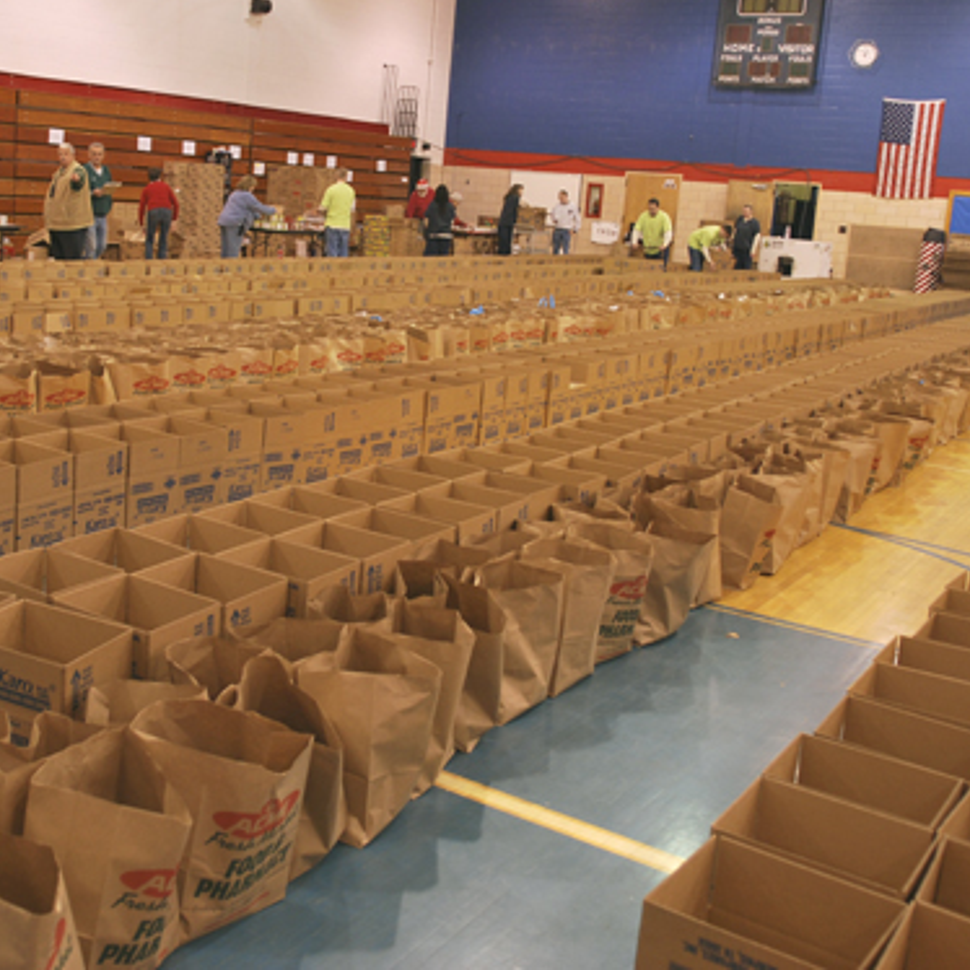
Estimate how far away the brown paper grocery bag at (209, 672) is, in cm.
270.1
